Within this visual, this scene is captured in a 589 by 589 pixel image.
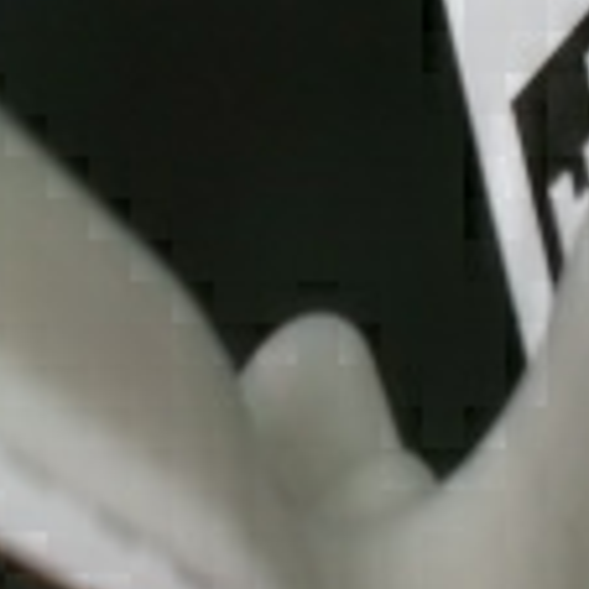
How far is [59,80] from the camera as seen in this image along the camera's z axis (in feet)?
0.520

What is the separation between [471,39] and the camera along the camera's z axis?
0.193 metres

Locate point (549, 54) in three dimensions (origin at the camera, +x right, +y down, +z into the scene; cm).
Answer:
(6.4, -3.4, 20.2)

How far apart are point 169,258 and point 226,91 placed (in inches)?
0.89

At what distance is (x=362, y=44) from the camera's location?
18.3 cm

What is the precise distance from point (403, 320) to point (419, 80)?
32 millimetres

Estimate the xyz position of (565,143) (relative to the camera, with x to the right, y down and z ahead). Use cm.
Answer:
(6.9, -2.2, 20.5)

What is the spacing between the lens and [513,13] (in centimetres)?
19.7

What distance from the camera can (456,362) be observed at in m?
0.198

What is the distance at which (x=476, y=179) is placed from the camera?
0.197m

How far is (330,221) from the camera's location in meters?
0.182

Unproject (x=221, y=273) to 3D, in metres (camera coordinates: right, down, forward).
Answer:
(-0.015, -0.002, 0.173)

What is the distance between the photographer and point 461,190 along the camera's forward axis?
19.5 cm

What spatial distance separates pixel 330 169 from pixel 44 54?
60 millimetres

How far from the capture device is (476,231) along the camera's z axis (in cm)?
19.8
